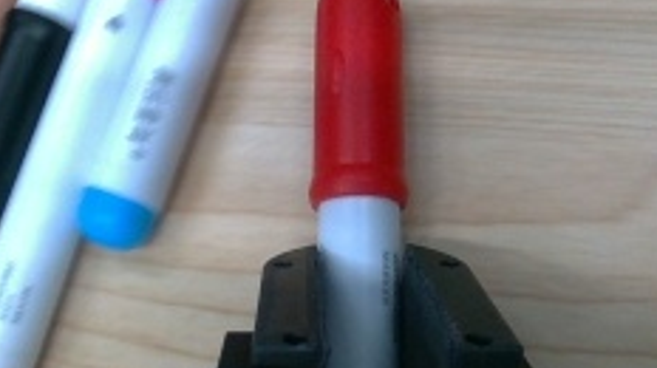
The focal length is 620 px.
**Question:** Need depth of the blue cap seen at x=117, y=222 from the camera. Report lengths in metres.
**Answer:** That's 0.115 m.

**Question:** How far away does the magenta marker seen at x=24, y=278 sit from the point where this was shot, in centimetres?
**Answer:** Looks like 11.6 cm.

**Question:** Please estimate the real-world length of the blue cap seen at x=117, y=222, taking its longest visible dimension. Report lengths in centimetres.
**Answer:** I'd say 1.4 cm.

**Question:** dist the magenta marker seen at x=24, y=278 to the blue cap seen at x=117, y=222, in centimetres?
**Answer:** Somewhere around 2.1 cm.

